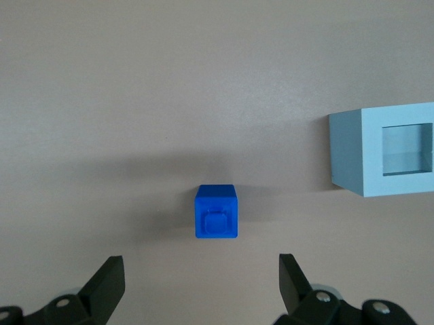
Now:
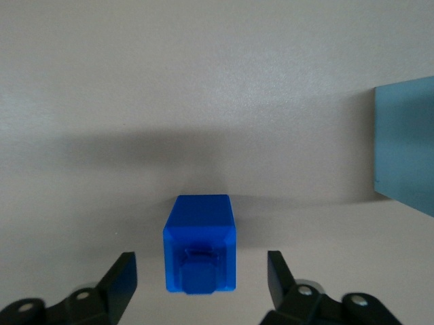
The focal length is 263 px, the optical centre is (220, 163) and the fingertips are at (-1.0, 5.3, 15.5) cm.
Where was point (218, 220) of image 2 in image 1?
[227, 194]
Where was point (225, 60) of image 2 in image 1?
[231, 97]
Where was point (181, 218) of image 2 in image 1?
[204, 194]
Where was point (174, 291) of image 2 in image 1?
[201, 237]
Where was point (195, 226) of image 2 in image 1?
[214, 197]
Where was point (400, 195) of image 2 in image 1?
[347, 185]
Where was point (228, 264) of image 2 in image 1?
[233, 220]
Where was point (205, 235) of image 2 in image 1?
[219, 202]
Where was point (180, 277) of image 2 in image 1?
[205, 224]
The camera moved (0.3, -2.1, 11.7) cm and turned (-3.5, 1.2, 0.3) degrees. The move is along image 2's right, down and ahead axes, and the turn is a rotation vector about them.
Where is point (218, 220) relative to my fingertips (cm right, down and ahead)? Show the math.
Match in image 1: (227, 194)
Lens distortion: small
With the camera's turn undone = (227, 194) rotated by (3.5, -1.2, -0.3) degrees = (222, 178)
Parallax in y = 178 - 220 = -42 px
Pixels from centre = 178 - 163 = 15 px
Depth = (focal length * move down - pixels from centre * move ahead) / parallax = (263 * (-2.1) - 15 * 11.7) / (-42) = (-552.3 - 175.5) / (-42) = -727.8 / (-42) = 17.3 cm
Right of the camera = (x - centre x) * depth / focal length = (218 - 220) * 17.3 / 263 = -0.1 cm
Down from the camera = (y - centre y) * depth / focal length = (220 - 163) * 17.3 / 263 = 3.7 cm
Offset = (right, down, depth) - fingertips = (-0.1, 3.7, 17.3) - (-1.0, 5.3, 15.5) = (0.9, -1.6, 1.8) cm
Between the fingers? no
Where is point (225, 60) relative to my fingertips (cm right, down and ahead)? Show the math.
Match in image 1: (231, 97)
Lens distortion: small
With the camera's turn undone = (231, 97) rotated by (3.5, -1.2, -0.3) degrees = (225, 80)
Parallax in y = 80 - 60 = 20 px
Pixels from centre = 80 - 163 = -83 px
Depth = (focal length * move down - pixels from centre * move ahead) / parallax = (263 * (-2.1) - (-83) * 11.7) / 20 = (-552.3 - (-971.1)) / 20 = 418.8 / 20 = 20.9 cm
Right of the camera = (x - centre x) * depth / focal length = (225 - 220) * 20.9 / 263 = 0.4 cm
Down from the camera = (y - centre y) * depth / focal length = (60 - 163) * 20.9 / 263 = -8.2 cm
Offset = (right, down, depth) - fingertips = (0.4, -8.2, 20.9) - (-1.0, 5.3, 15.5) = (1.4, -13.5, 5.4) cm
Between the fingers? no
